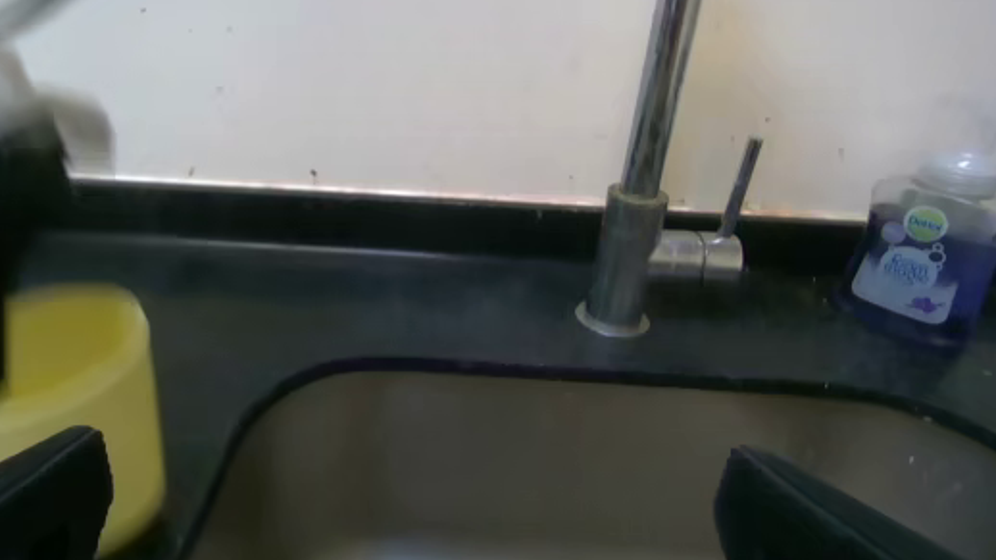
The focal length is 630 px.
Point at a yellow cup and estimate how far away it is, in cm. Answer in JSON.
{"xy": [70, 399], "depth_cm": 21.3}
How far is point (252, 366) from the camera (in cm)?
35.9
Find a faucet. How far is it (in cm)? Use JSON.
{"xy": [643, 251], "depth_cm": 37.9}
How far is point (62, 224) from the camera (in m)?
0.49
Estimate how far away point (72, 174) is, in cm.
48.8
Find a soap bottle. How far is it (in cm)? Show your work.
Position in the image: (946, 226)
Opposite edges: (905, 336), (968, 152)
Size in pixels = √((968 − 905)² + (336 − 152)²) = 194 px
Actual size ≈ 12.0 cm
Distance from the camera = focal length × actual size ÷ size in pixels = 630 × 12.0 ÷ 194 = 39.0 cm
